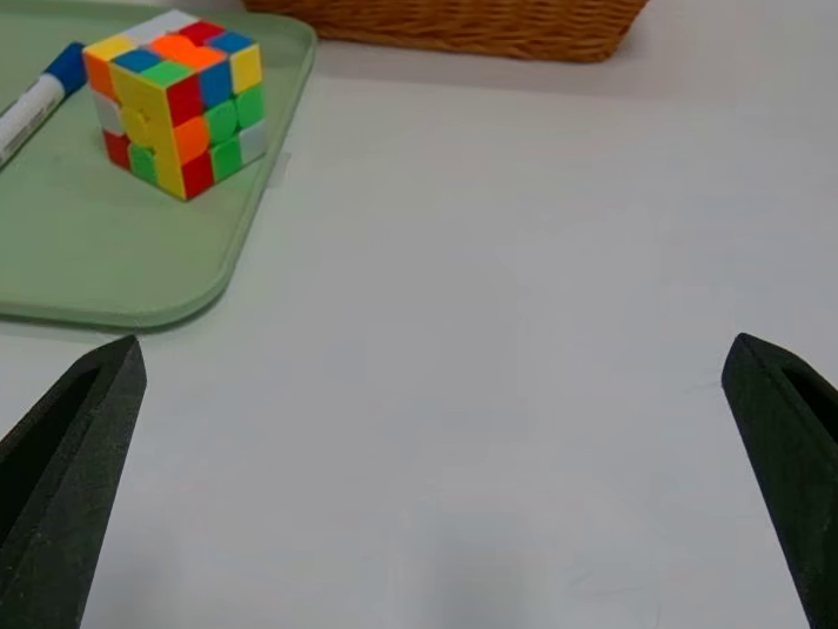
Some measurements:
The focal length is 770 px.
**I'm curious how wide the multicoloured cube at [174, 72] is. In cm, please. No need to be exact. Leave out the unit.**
8

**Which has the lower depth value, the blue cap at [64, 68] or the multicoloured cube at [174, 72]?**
multicoloured cube

